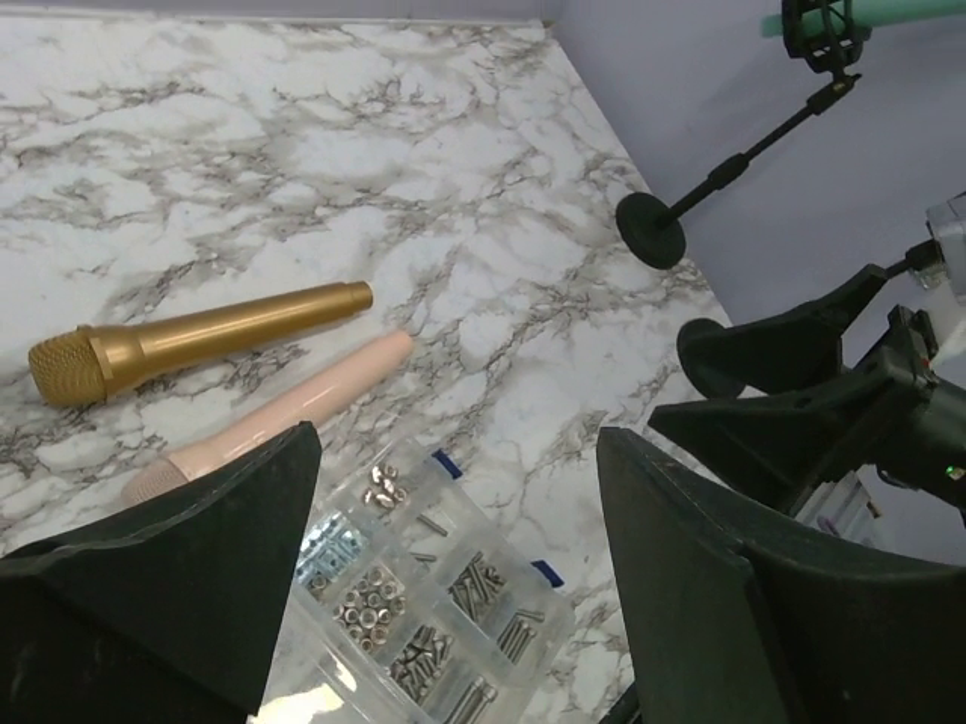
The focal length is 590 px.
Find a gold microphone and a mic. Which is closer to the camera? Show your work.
Gold microphone: pixel (85, 365), depth ≈ 34.2 cm
Mic: pixel (326, 392), depth ≈ 43.0 cm
Comparison: 34.2 < 43.0
Answer: gold microphone
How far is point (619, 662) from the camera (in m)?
0.507
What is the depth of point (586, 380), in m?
0.612
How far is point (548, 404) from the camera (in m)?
0.573
